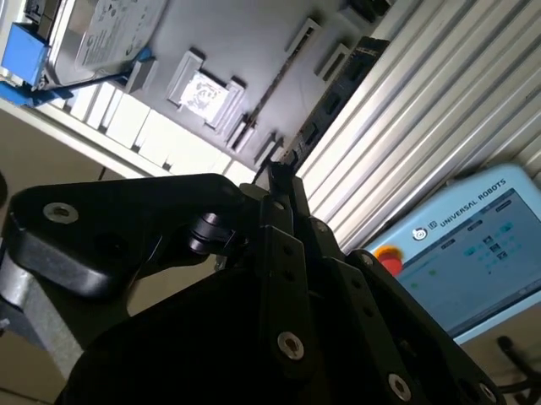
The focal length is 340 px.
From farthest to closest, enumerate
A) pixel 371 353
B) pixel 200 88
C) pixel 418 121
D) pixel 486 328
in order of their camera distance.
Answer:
pixel 486 328 → pixel 418 121 → pixel 200 88 → pixel 371 353

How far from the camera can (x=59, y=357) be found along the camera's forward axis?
0.06 m

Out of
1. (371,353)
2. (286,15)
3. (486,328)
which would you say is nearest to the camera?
(371,353)

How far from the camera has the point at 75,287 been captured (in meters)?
0.07

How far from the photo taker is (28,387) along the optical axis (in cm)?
185.1

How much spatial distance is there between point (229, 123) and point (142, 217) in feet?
0.93

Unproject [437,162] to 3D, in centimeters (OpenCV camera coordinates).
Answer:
(19.1, -4.5, 37.8)

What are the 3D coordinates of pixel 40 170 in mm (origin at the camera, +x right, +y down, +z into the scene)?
(-273, -37, 395)

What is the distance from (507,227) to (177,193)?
1.378ft

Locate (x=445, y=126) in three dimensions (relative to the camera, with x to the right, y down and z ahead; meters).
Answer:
(0.190, -0.082, 0.357)

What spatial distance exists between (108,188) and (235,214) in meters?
0.04

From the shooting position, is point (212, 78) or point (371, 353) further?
point (212, 78)

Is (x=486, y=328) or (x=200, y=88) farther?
(x=486, y=328)

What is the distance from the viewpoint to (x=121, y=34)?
0.820 ft

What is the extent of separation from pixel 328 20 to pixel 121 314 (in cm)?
31.5

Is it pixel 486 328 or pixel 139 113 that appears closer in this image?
pixel 139 113

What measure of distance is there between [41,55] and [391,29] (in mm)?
288

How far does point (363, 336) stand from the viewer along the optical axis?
0.234ft

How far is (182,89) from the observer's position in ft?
1.08

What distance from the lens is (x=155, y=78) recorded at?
0.33 meters

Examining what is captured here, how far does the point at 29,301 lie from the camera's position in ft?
0.22

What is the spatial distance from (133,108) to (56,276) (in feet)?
1.07

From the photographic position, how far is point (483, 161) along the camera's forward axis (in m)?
0.38
